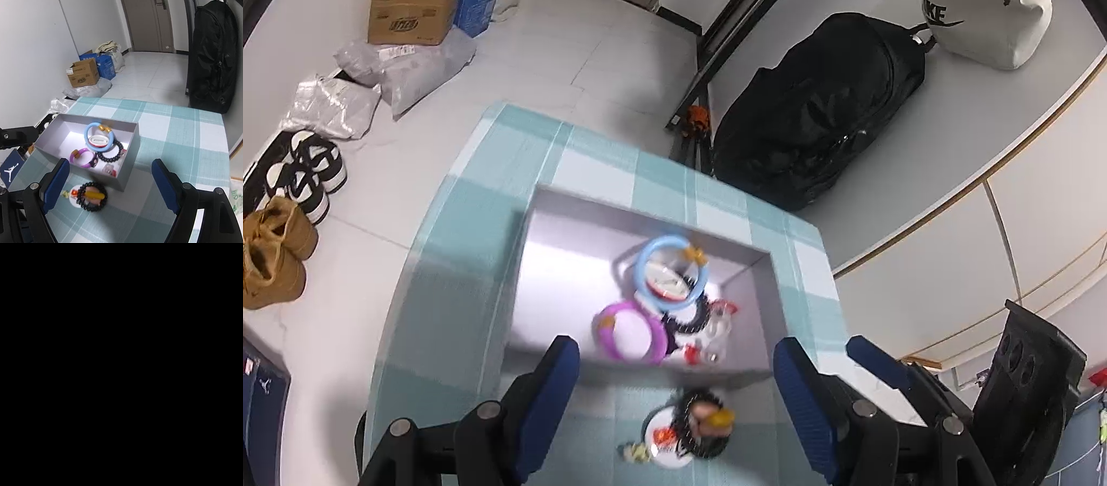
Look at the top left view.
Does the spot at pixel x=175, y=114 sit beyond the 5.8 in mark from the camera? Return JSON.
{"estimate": true}

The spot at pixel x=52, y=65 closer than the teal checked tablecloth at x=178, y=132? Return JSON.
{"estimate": false}

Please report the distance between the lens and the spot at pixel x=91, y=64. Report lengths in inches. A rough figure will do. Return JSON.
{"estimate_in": 41}

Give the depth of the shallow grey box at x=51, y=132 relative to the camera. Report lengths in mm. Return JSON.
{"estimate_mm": 239}

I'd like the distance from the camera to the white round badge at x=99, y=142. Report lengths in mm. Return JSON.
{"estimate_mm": 229}

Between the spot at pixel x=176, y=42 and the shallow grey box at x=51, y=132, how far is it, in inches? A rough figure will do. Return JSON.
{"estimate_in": 96}

